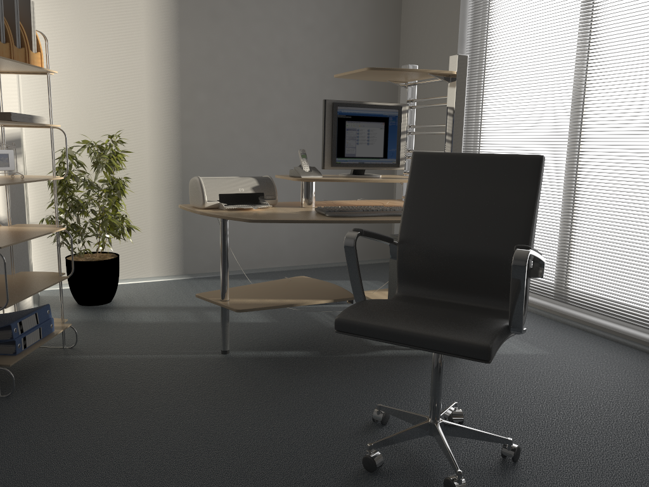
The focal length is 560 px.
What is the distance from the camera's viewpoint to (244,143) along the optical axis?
4.51m

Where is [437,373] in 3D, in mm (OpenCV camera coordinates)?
(388, 446, 1925)

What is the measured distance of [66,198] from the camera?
139 inches

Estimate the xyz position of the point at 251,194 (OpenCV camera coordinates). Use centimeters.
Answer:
(-40, -27, 304)

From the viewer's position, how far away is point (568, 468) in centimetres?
191

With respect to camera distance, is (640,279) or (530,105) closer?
(640,279)

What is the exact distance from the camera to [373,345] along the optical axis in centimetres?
304

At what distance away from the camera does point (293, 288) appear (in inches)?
122

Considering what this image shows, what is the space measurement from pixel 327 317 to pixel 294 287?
50cm

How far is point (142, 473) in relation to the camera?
1.82 m

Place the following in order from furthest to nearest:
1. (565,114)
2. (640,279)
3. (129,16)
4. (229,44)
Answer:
(229,44) → (129,16) → (565,114) → (640,279)

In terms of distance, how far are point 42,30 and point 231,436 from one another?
3.14 meters

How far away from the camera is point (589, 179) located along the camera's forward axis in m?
3.39

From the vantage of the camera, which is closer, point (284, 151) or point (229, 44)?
point (229, 44)

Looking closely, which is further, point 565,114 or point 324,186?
point 324,186

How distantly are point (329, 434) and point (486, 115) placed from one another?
3062mm

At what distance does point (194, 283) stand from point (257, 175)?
1.01 meters

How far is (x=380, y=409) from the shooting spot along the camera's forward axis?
2.16 meters

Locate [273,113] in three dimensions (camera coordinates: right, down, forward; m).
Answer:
(-0.42, -1.06, 4.58)

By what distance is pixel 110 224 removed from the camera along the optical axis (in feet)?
12.2

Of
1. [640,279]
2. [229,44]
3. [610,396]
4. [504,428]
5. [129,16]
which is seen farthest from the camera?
[229,44]

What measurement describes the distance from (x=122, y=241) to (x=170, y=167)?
669 millimetres

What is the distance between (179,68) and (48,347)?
2274mm
